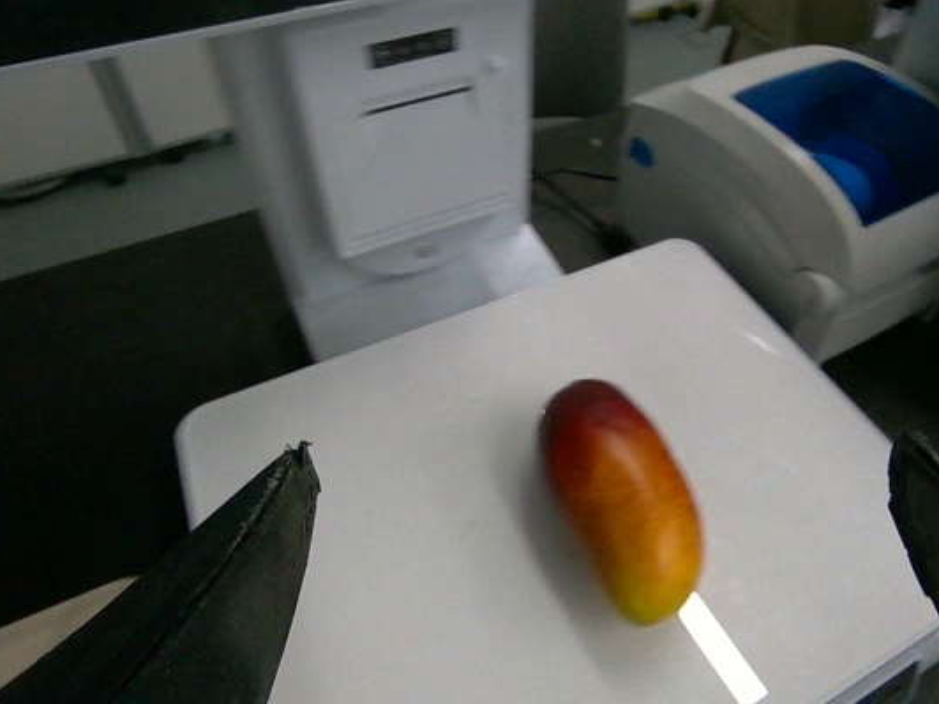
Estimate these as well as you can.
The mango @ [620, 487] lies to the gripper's right.
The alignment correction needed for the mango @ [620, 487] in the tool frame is 3.0 centimeters right and 15.9 centimeters down.
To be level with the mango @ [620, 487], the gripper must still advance 14.9 centimeters.
